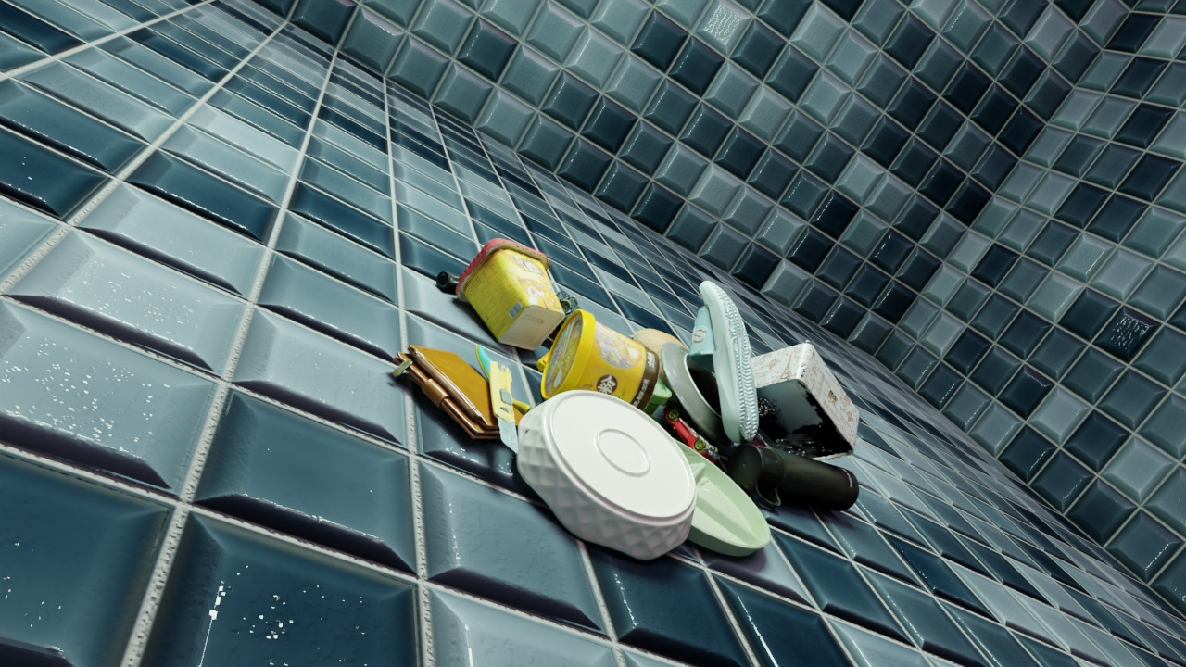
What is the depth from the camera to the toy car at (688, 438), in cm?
118.1
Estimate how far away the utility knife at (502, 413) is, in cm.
87.0
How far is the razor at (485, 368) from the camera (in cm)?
97.4
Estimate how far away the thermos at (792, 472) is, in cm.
122.9
